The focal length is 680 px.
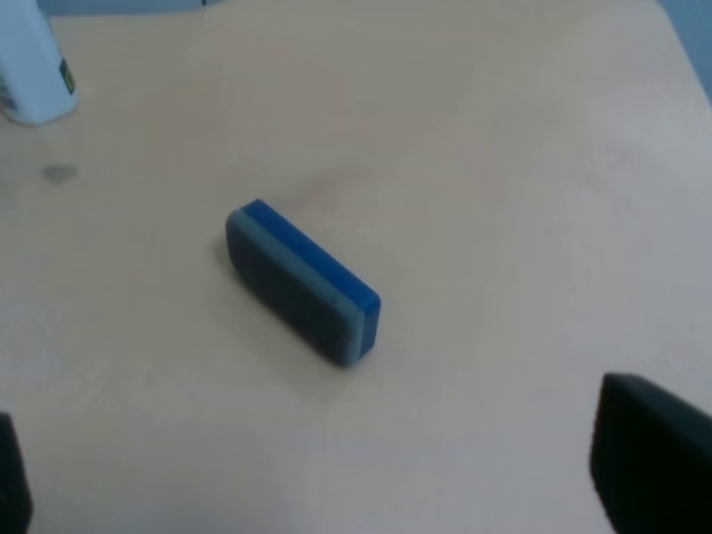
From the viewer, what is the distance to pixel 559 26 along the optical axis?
0.595 metres

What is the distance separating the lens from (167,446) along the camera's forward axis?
0.375 metres

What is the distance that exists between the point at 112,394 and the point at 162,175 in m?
0.171

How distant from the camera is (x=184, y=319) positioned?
0.422 metres

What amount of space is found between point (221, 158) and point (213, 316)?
5.37 inches

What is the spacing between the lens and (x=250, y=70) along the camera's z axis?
0.558m

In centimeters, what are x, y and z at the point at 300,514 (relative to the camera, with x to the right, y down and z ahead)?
(-3.2, 12.1, 35.5)

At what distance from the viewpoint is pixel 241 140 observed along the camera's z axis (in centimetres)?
51.2

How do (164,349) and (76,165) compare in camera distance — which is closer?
(164,349)

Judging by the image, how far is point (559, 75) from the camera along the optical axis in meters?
0.558

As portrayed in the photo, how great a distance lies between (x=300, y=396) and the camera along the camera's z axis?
1.289 ft

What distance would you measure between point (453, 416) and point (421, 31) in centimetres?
35.3

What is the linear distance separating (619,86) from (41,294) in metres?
0.454

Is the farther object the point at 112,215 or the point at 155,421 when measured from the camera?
the point at 112,215

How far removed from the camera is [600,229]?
467 millimetres

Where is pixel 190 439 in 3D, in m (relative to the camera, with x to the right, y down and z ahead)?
(-0.095, 0.087, 0.378)

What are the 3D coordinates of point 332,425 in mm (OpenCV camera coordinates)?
(-17, 81, 383)

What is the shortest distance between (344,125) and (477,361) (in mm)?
219

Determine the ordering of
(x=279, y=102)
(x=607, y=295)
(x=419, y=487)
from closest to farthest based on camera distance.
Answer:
(x=419, y=487) → (x=607, y=295) → (x=279, y=102)

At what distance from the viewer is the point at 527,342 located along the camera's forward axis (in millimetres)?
415

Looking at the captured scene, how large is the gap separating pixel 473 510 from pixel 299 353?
0.132m

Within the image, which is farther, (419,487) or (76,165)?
(76,165)

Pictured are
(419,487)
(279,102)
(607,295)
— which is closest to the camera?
(419,487)
